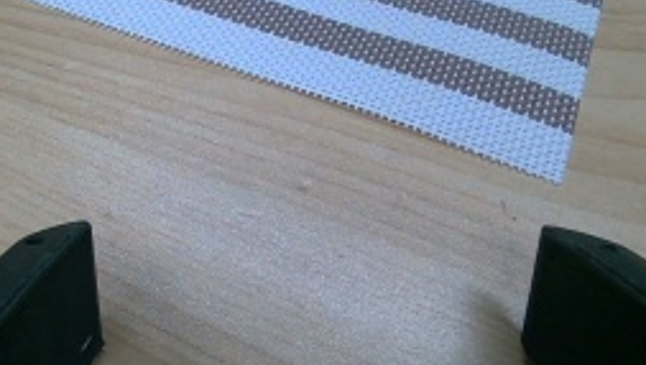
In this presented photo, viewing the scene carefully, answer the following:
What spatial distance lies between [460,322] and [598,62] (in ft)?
0.267

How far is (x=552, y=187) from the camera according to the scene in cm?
12.8

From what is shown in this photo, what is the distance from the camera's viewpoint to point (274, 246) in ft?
0.375

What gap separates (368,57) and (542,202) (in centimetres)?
5.4

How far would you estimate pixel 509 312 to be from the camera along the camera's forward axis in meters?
0.112

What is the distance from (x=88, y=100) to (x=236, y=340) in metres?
0.069

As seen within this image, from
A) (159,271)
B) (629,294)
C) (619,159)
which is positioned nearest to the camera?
(629,294)

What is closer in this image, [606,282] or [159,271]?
[606,282]

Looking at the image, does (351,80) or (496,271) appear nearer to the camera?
(496,271)

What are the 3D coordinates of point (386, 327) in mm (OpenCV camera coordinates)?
(12, 28, 108)

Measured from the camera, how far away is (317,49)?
5.62 inches

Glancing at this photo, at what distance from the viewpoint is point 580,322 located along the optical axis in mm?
81

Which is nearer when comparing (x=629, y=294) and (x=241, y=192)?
(x=629, y=294)

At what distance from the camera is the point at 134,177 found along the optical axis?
0.394 ft

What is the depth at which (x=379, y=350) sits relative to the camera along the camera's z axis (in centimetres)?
10.5

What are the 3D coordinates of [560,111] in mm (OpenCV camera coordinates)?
(56, -17, 139)

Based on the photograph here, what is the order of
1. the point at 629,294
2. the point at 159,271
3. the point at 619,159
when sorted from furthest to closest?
the point at 619,159
the point at 159,271
the point at 629,294

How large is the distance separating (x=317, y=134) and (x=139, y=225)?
46mm

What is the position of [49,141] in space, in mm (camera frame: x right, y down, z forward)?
(-63, -10, 123)

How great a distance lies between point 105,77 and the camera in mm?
134

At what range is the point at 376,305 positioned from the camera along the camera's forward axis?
0.110 meters

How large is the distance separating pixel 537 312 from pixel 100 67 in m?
0.111

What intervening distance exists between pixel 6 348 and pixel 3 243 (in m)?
0.059
